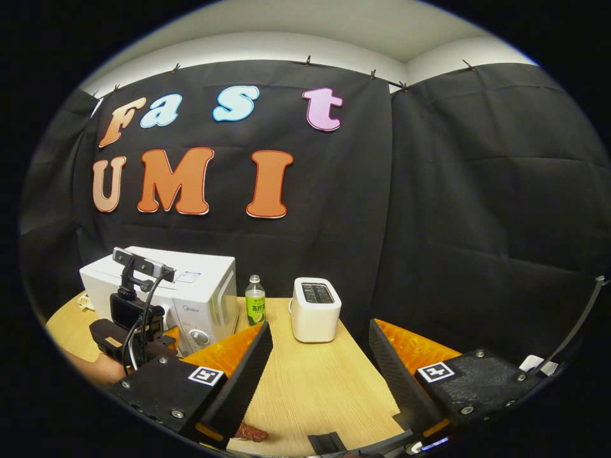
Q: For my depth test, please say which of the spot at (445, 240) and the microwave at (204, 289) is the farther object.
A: The spot at (445, 240).
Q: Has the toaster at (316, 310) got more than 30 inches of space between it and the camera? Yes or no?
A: No.
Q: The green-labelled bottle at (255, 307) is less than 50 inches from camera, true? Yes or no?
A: Yes.
